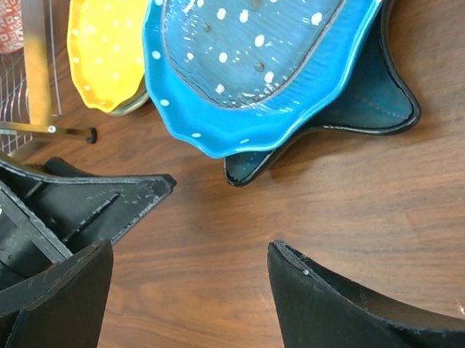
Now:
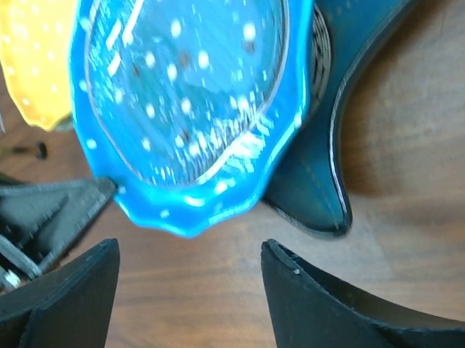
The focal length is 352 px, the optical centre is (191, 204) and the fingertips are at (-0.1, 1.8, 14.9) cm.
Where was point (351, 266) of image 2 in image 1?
[382, 239]
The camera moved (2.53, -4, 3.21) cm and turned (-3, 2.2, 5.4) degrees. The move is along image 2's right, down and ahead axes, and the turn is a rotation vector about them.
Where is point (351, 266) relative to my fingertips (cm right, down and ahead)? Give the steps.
In image 1: (382, 239)
Lens distortion: small
With the camera's turn undone = (382, 239) rotated by (3, -2.2, -5.4) degrees = (366, 203)
Disparity in y = 203 - 266 = -63 px
Pixels from centre = 203 - 204 = -1 px
Depth = (focal length * move down - pixels from centre * move ahead) / disparity = (352 * (-4) - (-1) * 3.21) / (-63) = (-1408 - (-3.21)) / (-63) = -1404.79 / (-63) = 22.3 cm
Right of the camera = (x - centre x) * depth / focal length = (351 - 191) * 22.3 / 352 = 10.1 cm
Down from the camera = (y - centre y) * depth / focal length = (266 - 204) * 22.3 / 352 = 3.9 cm
Offset = (right, down, depth) - fingertips = (10.1, 3.9, 22.3) - (-0.1, 1.8, 14.9) = (10.2, 2.1, 7.4) cm
Between the fingers? no
